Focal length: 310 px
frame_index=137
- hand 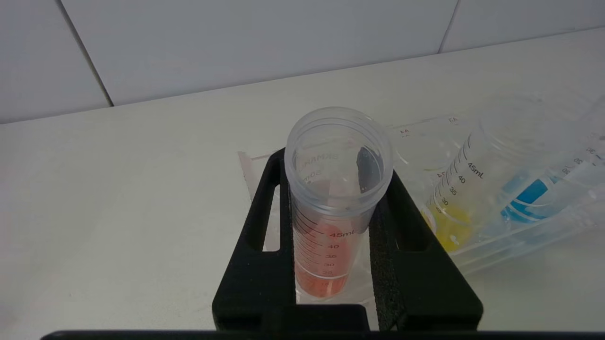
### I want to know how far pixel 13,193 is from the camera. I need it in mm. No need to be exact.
238

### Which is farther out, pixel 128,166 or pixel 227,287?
pixel 128,166

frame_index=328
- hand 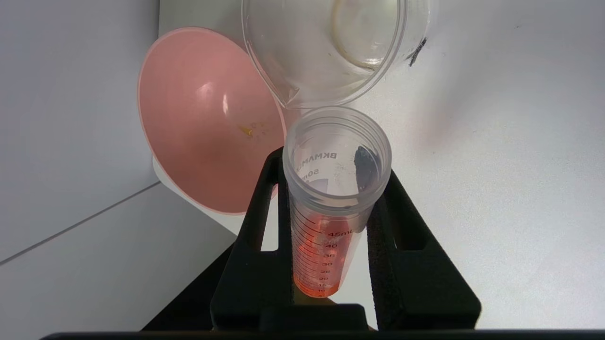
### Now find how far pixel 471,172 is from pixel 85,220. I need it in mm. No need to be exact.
410

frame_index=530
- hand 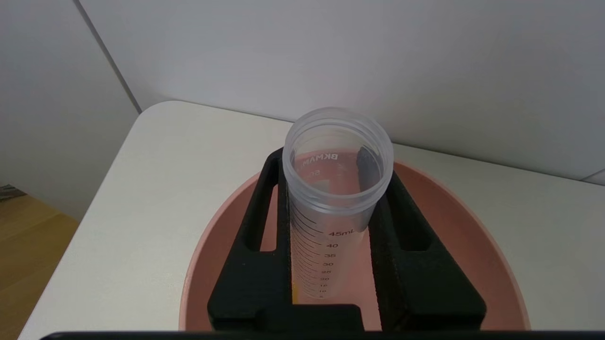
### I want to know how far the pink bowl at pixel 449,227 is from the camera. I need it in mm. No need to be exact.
166

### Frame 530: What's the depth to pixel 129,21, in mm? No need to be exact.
192

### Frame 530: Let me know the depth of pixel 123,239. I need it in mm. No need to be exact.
206

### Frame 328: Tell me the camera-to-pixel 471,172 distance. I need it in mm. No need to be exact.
235

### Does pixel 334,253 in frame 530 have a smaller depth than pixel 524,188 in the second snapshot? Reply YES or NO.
YES.

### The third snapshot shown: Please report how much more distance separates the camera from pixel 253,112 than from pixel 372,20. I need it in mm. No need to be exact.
90

